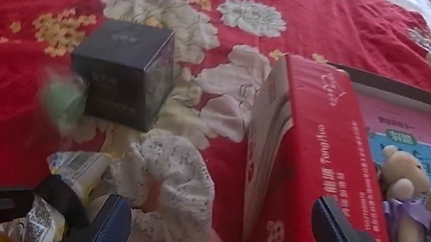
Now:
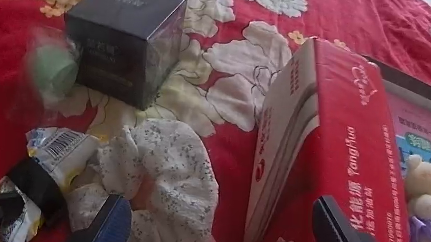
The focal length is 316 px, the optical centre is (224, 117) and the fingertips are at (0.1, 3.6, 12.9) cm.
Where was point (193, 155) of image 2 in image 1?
[191, 161]
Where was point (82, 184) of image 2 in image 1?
[99, 196]
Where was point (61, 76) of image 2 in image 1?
[72, 106]
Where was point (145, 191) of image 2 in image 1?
[154, 195]
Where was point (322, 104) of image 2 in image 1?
[294, 109]
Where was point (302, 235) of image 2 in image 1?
[286, 215]
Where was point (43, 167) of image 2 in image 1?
[65, 182]
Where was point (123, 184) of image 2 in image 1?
[134, 191]
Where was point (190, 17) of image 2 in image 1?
[179, 47]
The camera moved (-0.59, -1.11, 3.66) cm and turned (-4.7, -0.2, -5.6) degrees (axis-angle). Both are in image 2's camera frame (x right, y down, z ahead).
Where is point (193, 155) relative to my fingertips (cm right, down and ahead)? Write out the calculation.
Match in image 1: (191, 161)
Lens distortion: small
Corrected for the turn = (191, 161) rotated by (4.7, 0.2, 5.6) degrees = (190, 132)
Shift in y = 132 − 155 = -23 px
Pixels from centre = 132 − 117 = 15 px
Depth = (focal length × move down − pixels from centre × move ahead) / shift = (316 × (-1.11) − 15 × 3.66) / (-23) = (-350.76 − 54.9) / (-23) = -405.66 / (-23) = 17.6 cm
Right of the camera = (x − centre x) × depth / focal length = (193 − 224) × 17.6 / 316 = -1.7 cm
Down from the camera = (y − centre y) × depth / focal length = (155 − 117) × 17.6 / 316 = 2.1 cm
Offset = (right, down, depth) − fingertips = (-1.7, 2.1, 17.6) − (0.1, 3.6, 12.9) = (-1.8, -1.5, 4.7) cm
Between the fingers? no
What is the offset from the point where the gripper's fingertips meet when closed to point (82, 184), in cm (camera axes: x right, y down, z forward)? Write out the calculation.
Match in image 1: (99, 196)
Lens distortion: noticeable, but triangulation still works here
Corrected for the turn = (99, 196) rotated by (4.7, 0.2, 5.6) degrees = (96, 157)
Shift in y = 157 − 184 = -27 px
Pixels from centre = 157 − 117 = 40 px
Depth = (focal length × move down − pixels from centre × move ahead) / shift = (316 × (-1.11) − 40 × 3.66) / (-27) = (-350.76 − 146.4) / (-27) = -497.16 / (-27) = 18.4 cm
Right of the camera ≈ -9.1 cm
Down from the camera ≈ 4.3 cm
Offset = (right, down, depth) − fingertips = (-9.1, 4.3, 18.4) − (0.1, 3.6, 12.9) = (-9.2, 0.7, 5.5) cm
Between the fingers? no
